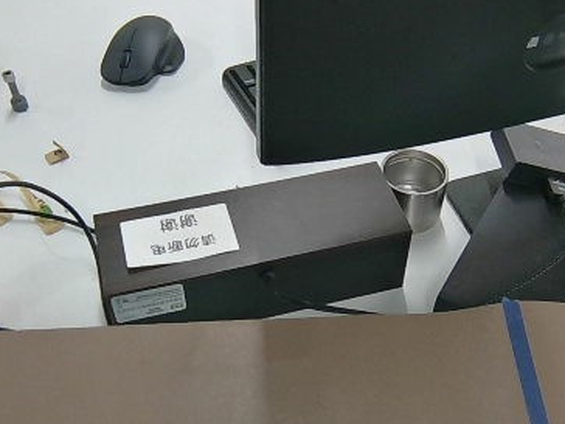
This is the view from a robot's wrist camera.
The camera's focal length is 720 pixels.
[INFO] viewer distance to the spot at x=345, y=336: 423 mm
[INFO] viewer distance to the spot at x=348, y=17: 403 mm
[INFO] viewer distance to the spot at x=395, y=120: 472 mm
